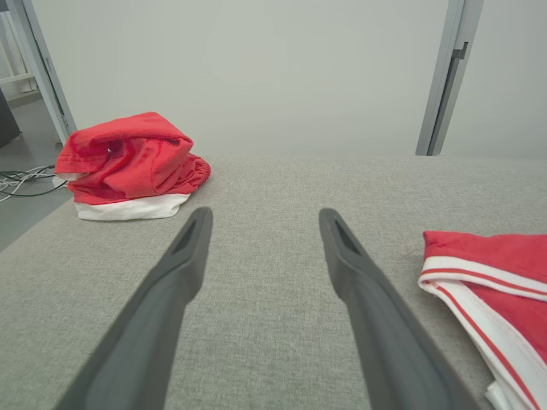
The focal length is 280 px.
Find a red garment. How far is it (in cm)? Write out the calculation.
Position in the image: (129, 151)
Endpoints: (56, 166), (189, 150)
Apparent span = √((189 − 56)² + (166 − 150)²) = 134 px
Actual span ≈ 14.4 cm
Depth = focal length × actual span ÷ apparent span = 280 × 14.4 ÷ 134 = 30.1 cm
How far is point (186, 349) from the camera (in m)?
0.186
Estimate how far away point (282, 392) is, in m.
0.163
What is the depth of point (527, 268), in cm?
18.1
